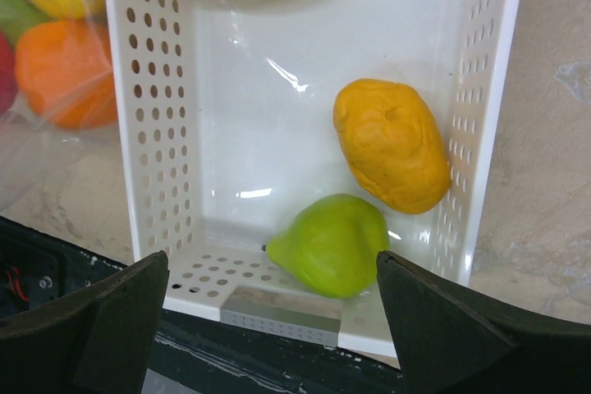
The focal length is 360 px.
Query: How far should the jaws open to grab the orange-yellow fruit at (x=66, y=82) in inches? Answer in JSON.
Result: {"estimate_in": 2.4}
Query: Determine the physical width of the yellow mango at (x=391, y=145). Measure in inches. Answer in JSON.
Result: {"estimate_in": 2.2}
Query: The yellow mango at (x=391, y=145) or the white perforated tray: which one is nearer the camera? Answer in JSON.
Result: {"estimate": "yellow mango"}
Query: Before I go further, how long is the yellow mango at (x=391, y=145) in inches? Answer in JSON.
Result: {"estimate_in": 3.4}
